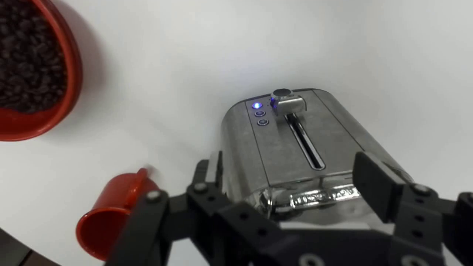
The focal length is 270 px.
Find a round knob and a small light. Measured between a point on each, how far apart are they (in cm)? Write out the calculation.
Round knob: pixel (282, 92), depth ≈ 27.8 cm
Small light: pixel (257, 105), depth ≈ 29.8 cm
Gap across the image ≈ 2.7 cm
Depth gap = 29.8 - 27.8 = 2.0 cm
Total distance = sqrt(gap across the image^2 + depth gap^2) = sqrt(2.7^2 + 2.0^2) = 3.4 cm
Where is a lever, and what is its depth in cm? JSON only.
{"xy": [291, 106], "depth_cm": 26.2}
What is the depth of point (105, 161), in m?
0.366
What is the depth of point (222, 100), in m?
0.339
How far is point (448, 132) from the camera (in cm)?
37.7
